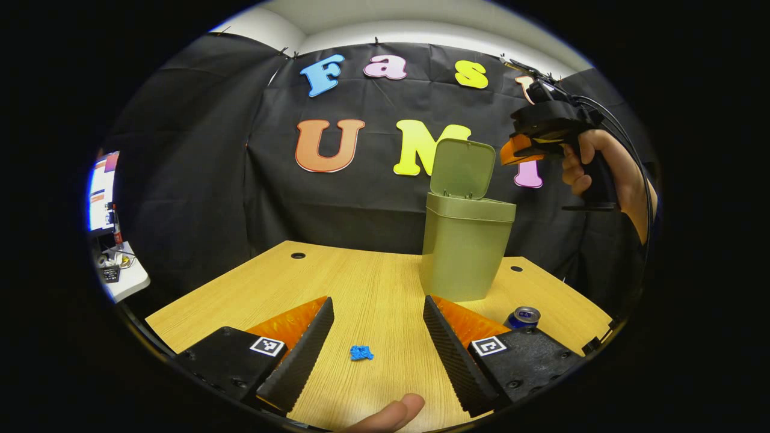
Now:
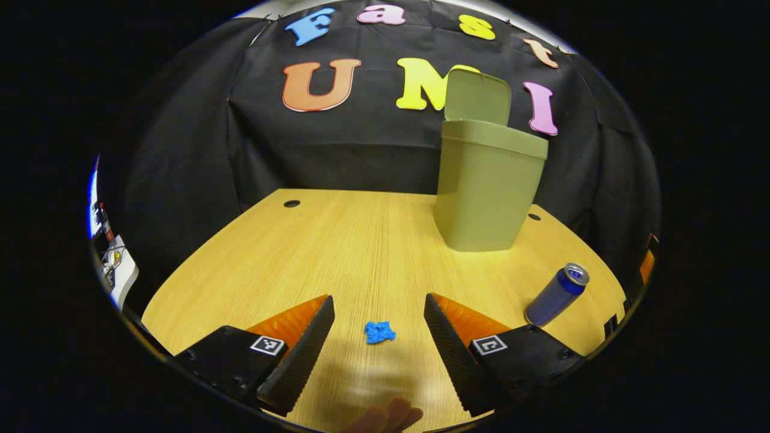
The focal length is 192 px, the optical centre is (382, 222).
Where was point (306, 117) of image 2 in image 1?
[315, 177]
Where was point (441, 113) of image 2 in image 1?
[429, 182]
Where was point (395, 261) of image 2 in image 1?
[381, 309]
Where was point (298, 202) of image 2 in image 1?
[304, 255]
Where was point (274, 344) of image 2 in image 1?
on the gripper
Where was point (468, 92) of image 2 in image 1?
[454, 161]
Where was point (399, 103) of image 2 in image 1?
[396, 169]
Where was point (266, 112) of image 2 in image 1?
[280, 166]
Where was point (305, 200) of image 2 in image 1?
[310, 254]
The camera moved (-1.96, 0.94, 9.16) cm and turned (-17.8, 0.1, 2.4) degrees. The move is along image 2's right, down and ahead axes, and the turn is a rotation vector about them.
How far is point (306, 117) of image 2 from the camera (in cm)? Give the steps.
Same point in image 1: (315, 177)
Lens distortion: too large to triangulate
Estimated depth ≈ 53.1 cm
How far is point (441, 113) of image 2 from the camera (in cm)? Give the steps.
Same point in image 1: (429, 182)
Lens distortion: too large to triangulate
Estimated depth ≈ 55.0 cm
